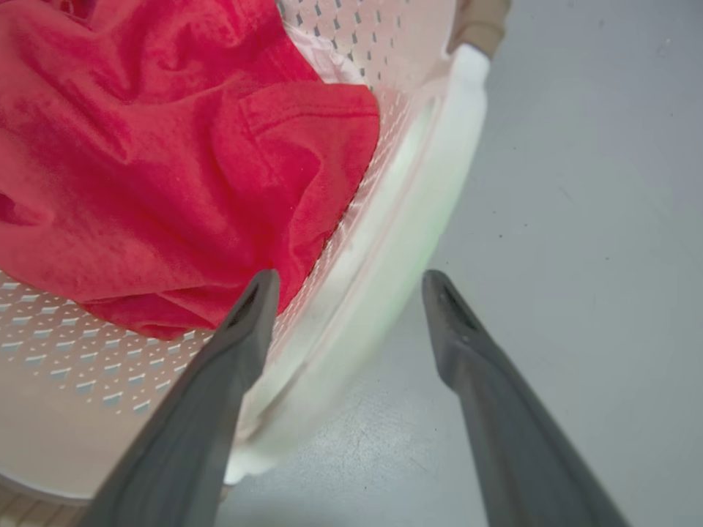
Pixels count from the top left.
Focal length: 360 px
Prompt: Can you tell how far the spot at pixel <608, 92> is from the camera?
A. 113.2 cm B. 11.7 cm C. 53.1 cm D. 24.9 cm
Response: D. 24.9 cm

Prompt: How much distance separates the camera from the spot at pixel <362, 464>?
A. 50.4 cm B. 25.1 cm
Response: B. 25.1 cm

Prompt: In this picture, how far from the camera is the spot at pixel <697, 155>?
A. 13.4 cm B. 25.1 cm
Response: B. 25.1 cm

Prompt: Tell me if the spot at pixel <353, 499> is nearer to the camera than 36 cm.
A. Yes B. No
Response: A. Yes

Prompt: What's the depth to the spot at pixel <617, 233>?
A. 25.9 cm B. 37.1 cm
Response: A. 25.9 cm

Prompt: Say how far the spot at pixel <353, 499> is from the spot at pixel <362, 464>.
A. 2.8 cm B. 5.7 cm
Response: A. 2.8 cm

